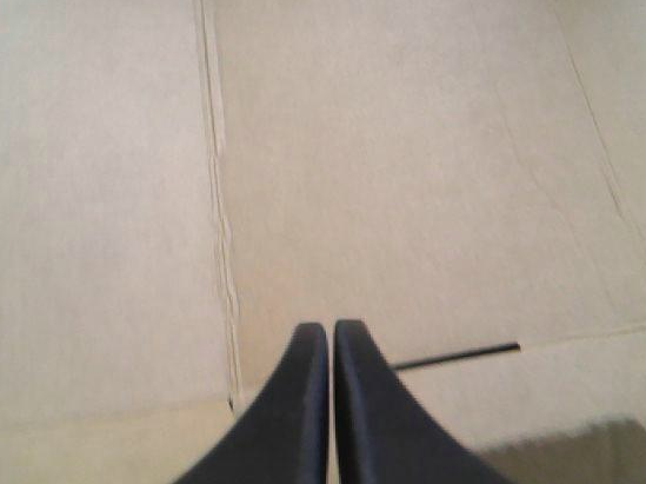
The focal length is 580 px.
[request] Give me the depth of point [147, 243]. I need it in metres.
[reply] 0.275 m
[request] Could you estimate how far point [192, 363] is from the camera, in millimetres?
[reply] 249 mm
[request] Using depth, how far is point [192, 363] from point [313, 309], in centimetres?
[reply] 5.6 cm
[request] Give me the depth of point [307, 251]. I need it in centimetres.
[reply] 27.1 cm
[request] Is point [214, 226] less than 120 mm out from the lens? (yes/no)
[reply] No
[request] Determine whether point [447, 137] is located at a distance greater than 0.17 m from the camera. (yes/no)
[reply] Yes
